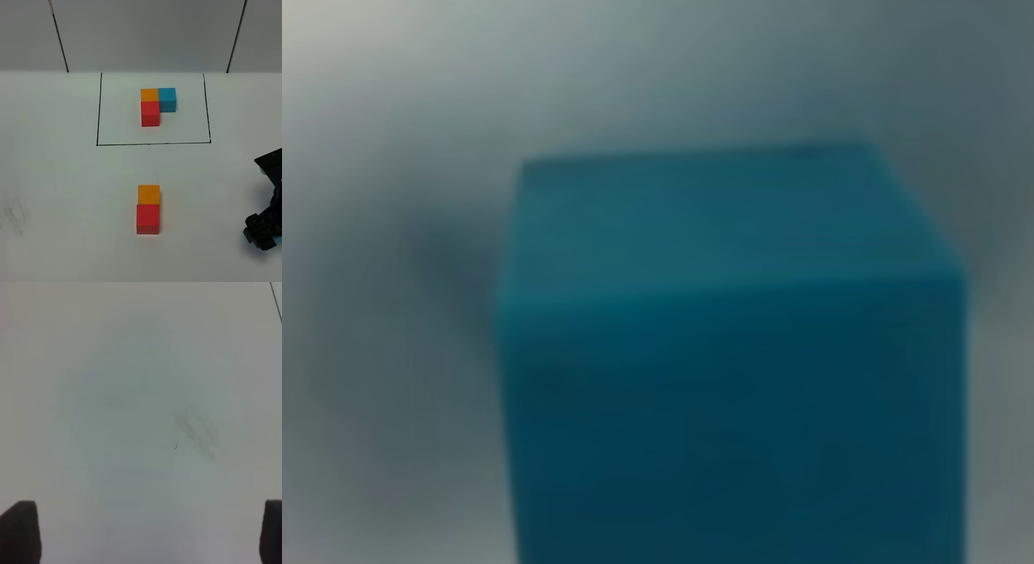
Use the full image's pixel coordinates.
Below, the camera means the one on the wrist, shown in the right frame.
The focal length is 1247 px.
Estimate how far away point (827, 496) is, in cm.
10.8
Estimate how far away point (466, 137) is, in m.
0.139
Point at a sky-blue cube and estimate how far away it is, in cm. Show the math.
Position in the image: (731, 409)
Edges: (504, 411), (964, 411)
Size in the image = 964 - 504 = 460 px
Real size ~ 3.9 cm
Depth = focal length * real size / size in the image = 1247 * 3.9 / 460 = 10.6 cm
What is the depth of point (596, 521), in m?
0.107
